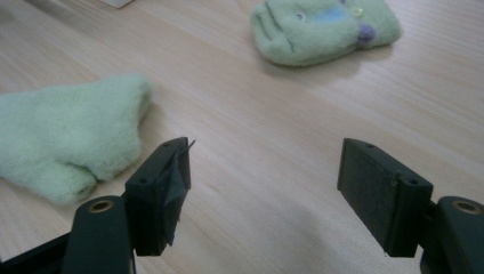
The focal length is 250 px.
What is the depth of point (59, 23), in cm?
23.5
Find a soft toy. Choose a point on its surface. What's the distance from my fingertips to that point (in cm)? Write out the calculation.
Where the fingertips would meet: at (261, 156), depth ~ 11.2 cm
Soft toy: at (308, 31), depth ~ 17.5 cm
Forward = object depth - fingertip depth = 17.5 - 11.2 = 6.3 cm
Right of the fingertips ~ 3.9 cm
Down from the fingertips ~ -8.4 cm
Distance = sqrt(forward**2 + right**2 + down**2) = sqrt(6.3**2 + 3.9**2 + (-8.4)**2) = 11.2 cm
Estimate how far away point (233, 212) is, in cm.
13.6
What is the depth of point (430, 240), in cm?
6.5
